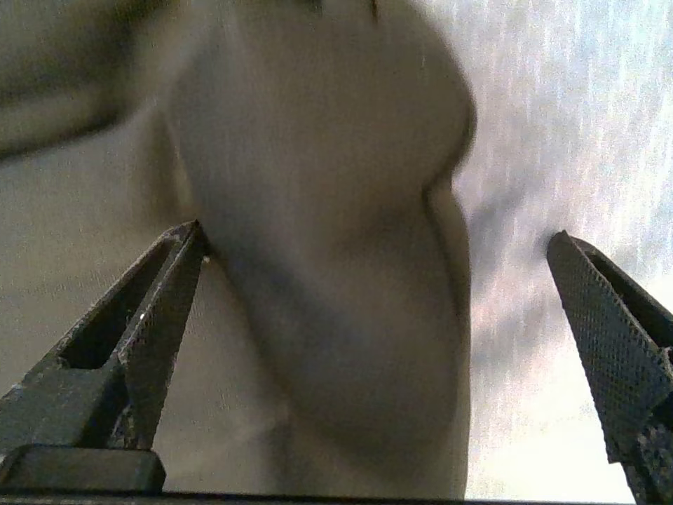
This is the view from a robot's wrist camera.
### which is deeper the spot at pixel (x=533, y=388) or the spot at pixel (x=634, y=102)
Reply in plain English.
That's the spot at pixel (x=533, y=388).

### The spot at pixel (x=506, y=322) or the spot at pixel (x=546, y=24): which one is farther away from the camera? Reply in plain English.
the spot at pixel (x=506, y=322)

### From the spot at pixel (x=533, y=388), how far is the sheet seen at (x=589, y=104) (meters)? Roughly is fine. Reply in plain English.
Around 0.08 m.

